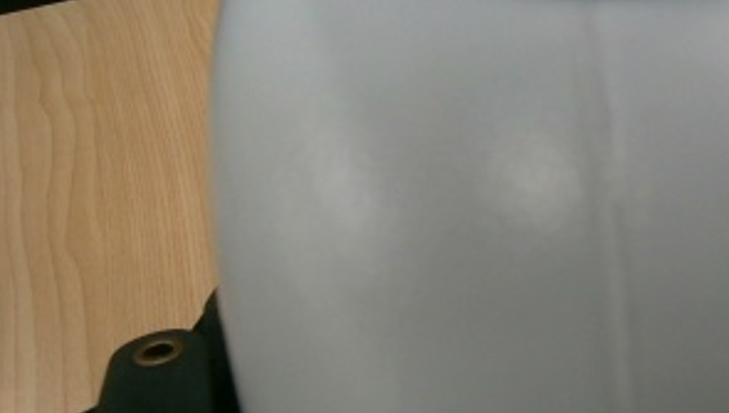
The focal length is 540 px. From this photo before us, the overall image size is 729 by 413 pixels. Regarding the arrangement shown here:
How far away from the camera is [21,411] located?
23.6 centimetres

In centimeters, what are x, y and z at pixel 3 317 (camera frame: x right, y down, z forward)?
(-16.9, 5.3, 26.6)

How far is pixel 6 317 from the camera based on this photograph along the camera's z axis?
0.266 meters

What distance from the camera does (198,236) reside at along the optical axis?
0.286 m

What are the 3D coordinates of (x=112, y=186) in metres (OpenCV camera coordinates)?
(-0.140, -0.011, 0.314)

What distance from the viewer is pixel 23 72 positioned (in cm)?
39.1

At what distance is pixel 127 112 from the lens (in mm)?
354

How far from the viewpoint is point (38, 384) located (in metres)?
0.243

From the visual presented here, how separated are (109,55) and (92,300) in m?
0.204

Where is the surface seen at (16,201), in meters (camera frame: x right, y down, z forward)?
(-0.192, -0.003, 0.314)

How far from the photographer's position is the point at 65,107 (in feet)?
1.189

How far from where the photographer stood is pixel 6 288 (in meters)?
0.277

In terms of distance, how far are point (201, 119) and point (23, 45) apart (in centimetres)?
17.2

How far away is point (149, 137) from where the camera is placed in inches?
13.27

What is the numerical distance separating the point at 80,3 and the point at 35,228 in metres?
0.228
